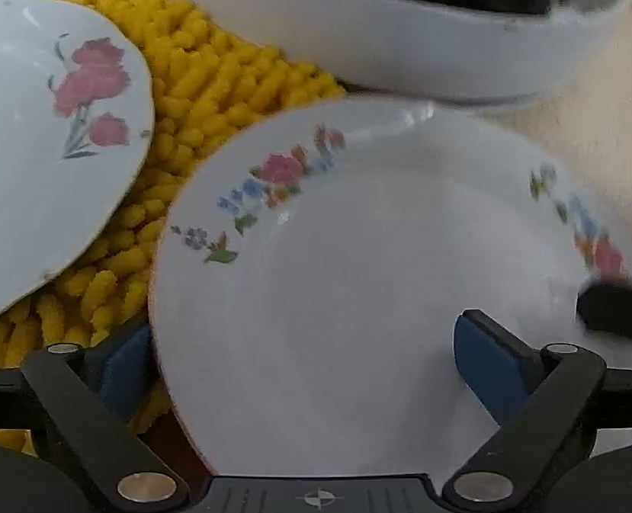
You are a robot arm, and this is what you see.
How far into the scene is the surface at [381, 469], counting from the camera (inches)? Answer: 5.5 inches.
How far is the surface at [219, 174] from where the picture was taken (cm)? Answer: 16.7 centimeters.
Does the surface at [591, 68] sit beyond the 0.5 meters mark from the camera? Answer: No.
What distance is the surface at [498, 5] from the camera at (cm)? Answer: 20.8 centimeters.
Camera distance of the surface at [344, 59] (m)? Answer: 0.219 meters.
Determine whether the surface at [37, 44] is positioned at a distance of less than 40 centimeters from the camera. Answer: Yes.
